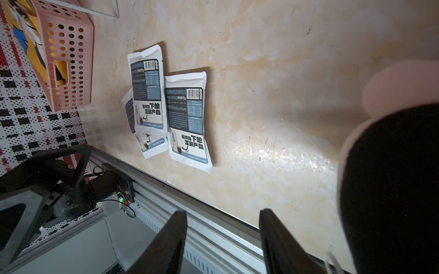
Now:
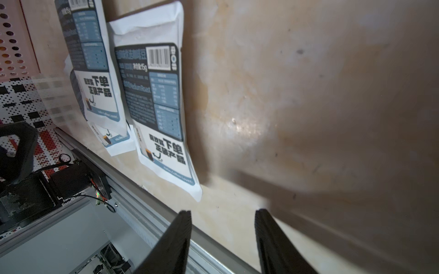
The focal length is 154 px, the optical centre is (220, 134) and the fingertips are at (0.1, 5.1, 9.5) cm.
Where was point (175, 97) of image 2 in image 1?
[200, 111]
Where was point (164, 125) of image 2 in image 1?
[192, 127]
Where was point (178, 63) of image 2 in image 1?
[203, 96]
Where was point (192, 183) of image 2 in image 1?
[206, 162]
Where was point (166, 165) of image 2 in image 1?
[191, 153]
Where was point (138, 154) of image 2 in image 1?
[169, 152]
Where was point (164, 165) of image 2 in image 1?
[189, 154]
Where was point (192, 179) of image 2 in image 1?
[206, 159]
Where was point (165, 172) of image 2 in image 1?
[189, 159]
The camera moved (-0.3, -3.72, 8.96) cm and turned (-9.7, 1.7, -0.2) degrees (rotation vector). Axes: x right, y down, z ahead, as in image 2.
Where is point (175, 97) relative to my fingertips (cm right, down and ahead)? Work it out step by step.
Same point in image 1: (200, 111)
Lens distortion: small
With the camera's turn undone = (200, 111) rotated by (9.7, -1.7, 0.2) degrees = (195, 83)
Disparity in x = 195 - 175 = 20 px
Pixels from centre = 195 - 220 = -25 px
Depth = (focal length * move right - pixels from centre * move ahead) / disparity = (154 * (-0.3) - (-25) * 8.96) / 20 = (-46.2 - (-224)) / 20 = 177.8 / 20 = 8.9 cm
Right of the camera: about -2.7 cm
Down from the camera: about -2.0 cm
From the fingertips = (right, down, depth) - fingertips = (-2.7, -2.0, 8.9) - (0.1, 5.1, 9.5) = (-2.8, -7.1, -0.6) cm
Between the fingers? no
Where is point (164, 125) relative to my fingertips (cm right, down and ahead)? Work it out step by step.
Same point in image 1: (192, 127)
Lens distortion: small
With the camera's turn undone = (192, 127) rotated by (9.7, -1.7, 0.2) degrees = (187, 100)
Disparity in y = 100 - 125 = -25 px
Pixels from centre = 100 - 134 = -34 px
Depth = (focal length * move down - pixels from centre * move ahead) / disparity = (154 * (-3.72) - (-34) * 8.96) / (-25) = (-572.88 - (-304.64)) / (-25) = -268.24 / (-25) = 10.7 cm
Right of the camera = (x - centre x) * depth / focal length = (164 - 220) * 10.7 / 154 = -3.9 cm
Down from the camera = (y - centre y) * depth / focal length = (125 - 134) * 10.7 / 154 = -0.6 cm
From the fingertips = (right, down, depth) - fingertips = (-3.9, -0.6, 10.7) - (0.1, 5.1, 9.5) = (-4.0, -5.7, 1.2) cm
Between the fingers? no
